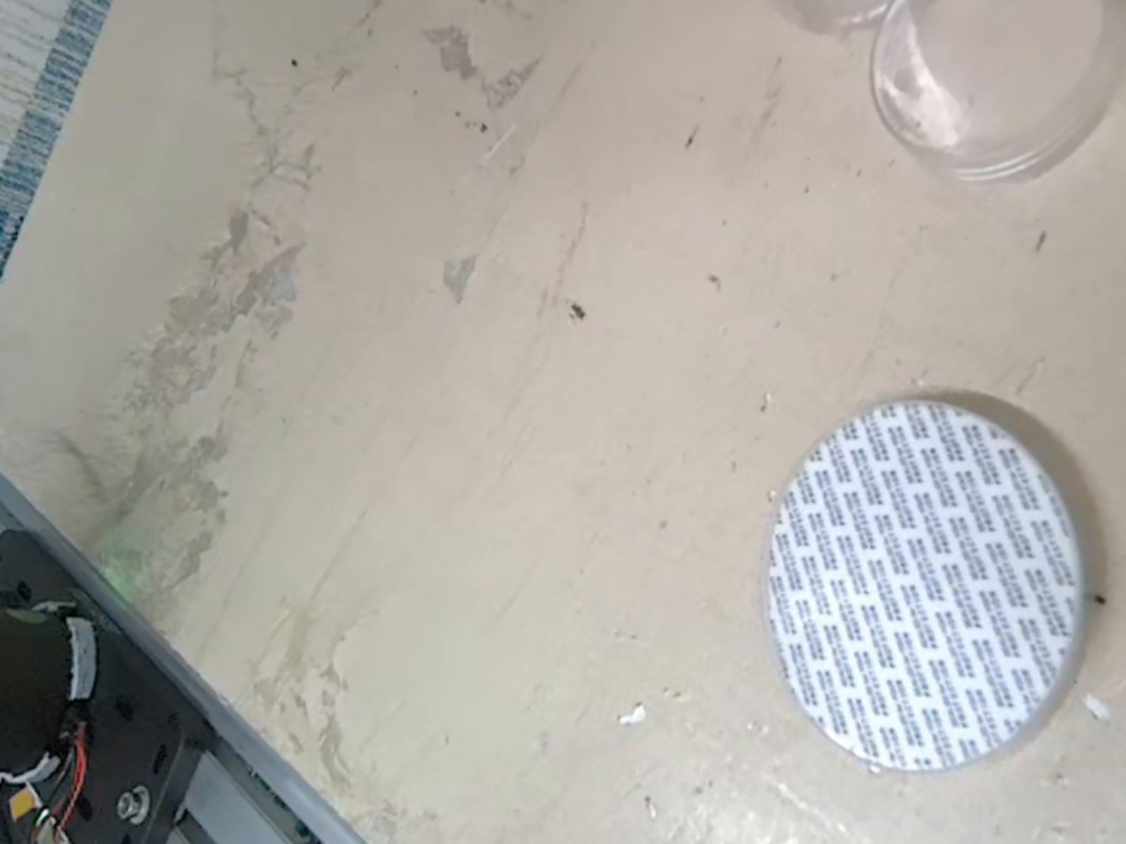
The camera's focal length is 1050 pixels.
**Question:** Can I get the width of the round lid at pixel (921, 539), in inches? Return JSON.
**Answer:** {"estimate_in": 3.2}

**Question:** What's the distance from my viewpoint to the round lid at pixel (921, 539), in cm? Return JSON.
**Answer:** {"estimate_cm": 26.2}

